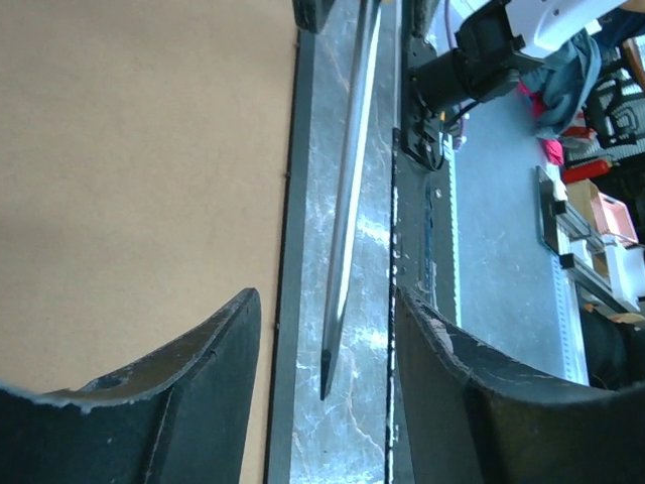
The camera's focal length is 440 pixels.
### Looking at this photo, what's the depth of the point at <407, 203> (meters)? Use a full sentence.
The camera is separated from the point at <407, 203> by 0.485 m.

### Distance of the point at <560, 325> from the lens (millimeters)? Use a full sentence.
Along the camera's viewing axis, the point at <560, 325> is 745 mm out.

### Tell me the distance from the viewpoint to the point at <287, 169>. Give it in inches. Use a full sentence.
Relative to the camera, the point at <287, 169> sits at a depth of 13.3 in.

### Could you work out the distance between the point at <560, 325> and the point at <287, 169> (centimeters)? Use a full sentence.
The distance of the point at <560, 325> from the point at <287, 169> is about 63.4 cm.

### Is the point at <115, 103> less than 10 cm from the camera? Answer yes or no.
no

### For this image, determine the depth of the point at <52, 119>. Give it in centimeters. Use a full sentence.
The point at <52, 119> is at a depth of 22.8 cm.

